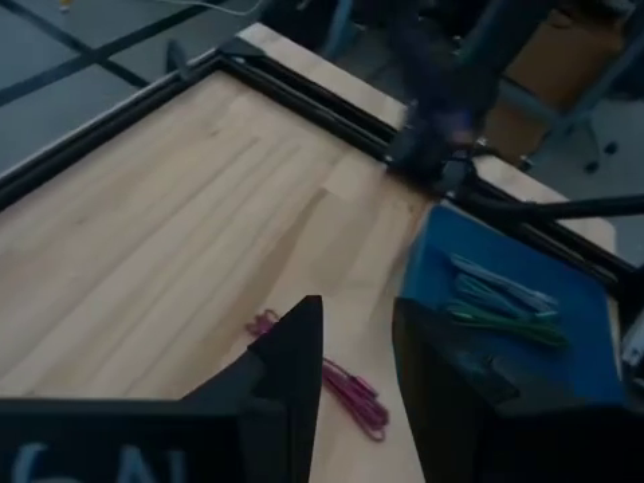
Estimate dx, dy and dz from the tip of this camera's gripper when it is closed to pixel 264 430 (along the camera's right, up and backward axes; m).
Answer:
(-0.016, 0.002, 0.068)

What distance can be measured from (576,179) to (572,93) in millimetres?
578

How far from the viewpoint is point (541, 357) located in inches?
21.61

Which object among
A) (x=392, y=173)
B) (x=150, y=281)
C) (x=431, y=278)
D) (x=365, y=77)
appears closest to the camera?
(x=150, y=281)

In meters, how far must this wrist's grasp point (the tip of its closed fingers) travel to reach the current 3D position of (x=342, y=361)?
0.372

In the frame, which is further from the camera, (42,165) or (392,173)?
(392,173)

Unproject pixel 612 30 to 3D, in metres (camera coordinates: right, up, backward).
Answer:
(1.395, 1.014, -2.062)

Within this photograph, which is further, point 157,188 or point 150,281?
point 157,188

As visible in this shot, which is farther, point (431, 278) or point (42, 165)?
point (431, 278)

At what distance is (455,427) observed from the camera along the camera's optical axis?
0.070 metres

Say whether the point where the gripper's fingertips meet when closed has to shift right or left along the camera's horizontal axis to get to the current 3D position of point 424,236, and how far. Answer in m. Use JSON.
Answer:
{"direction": "right", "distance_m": 0.113}

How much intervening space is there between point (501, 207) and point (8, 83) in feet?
6.556

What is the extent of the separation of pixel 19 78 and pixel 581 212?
212.4 centimetres

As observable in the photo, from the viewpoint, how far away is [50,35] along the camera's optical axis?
204.2 cm

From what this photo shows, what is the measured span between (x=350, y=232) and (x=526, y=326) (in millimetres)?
257

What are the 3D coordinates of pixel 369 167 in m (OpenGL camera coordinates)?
(0.074, 0.116, -0.679)

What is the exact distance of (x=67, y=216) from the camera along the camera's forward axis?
47.0cm

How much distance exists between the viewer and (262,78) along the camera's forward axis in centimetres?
71.2

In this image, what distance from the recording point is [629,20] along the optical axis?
6.709 feet

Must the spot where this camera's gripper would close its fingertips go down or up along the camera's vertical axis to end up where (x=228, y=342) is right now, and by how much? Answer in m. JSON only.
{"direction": "down", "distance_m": 0.083}

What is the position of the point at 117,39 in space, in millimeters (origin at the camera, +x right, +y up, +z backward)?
(-1026, 1013, -2178)

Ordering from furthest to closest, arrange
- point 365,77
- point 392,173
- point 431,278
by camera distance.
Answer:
point 365,77 > point 392,173 > point 431,278

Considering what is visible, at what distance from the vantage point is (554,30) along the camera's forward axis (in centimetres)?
196.3

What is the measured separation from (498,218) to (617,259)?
0.216 meters

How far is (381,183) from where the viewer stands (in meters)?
0.665

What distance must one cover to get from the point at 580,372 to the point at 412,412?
0.541 metres

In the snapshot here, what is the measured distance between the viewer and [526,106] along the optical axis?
2218 mm
